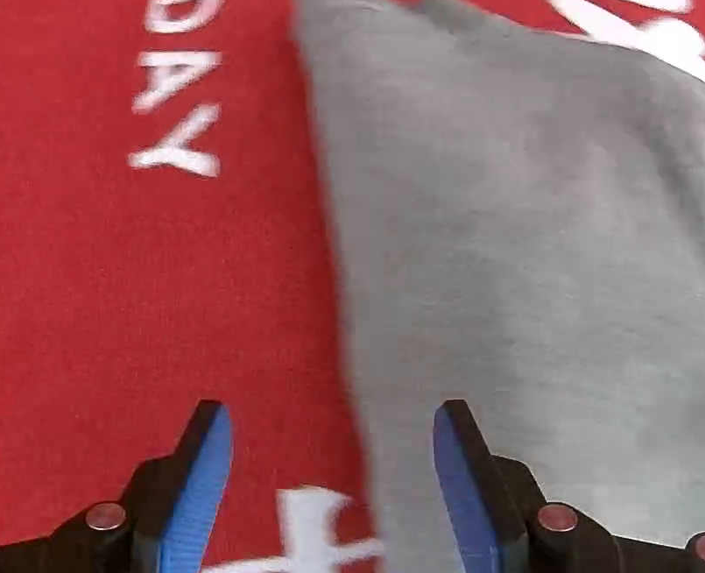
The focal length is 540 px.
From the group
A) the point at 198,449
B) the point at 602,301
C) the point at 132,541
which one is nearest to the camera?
the point at 132,541

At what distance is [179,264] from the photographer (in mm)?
202

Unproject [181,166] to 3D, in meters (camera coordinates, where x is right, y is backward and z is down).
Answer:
(-0.069, -0.209, -0.048)

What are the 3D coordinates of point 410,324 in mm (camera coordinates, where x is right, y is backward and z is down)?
(17, -163, 12)

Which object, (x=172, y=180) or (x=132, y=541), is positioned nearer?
(x=132, y=541)

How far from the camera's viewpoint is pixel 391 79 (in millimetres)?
178

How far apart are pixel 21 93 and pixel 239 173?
0.387 ft

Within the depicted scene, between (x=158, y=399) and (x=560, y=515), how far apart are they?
0.517 feet

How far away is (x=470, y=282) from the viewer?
163 millimetres

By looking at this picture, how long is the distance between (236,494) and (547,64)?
0.21 metres

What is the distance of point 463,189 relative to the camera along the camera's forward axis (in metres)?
0.17

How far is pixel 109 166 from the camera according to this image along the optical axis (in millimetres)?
207

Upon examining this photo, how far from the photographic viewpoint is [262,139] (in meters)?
0.21

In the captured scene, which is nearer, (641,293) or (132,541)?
(132,541)

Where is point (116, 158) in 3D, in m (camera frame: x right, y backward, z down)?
(-0.098, -0.208, -0.054)

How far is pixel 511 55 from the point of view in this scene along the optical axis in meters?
0.20

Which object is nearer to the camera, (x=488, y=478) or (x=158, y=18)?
(x=488, y=478)

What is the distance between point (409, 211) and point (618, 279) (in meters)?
0.08

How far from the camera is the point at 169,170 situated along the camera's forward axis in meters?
0.21

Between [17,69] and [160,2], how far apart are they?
0.08 meters

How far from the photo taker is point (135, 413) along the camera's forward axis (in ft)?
0.63

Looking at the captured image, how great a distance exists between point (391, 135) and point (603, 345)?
0.327 ft

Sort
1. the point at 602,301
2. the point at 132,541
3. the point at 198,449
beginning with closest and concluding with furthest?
the point at 132,541, the point at 198,449, the point at 602,301
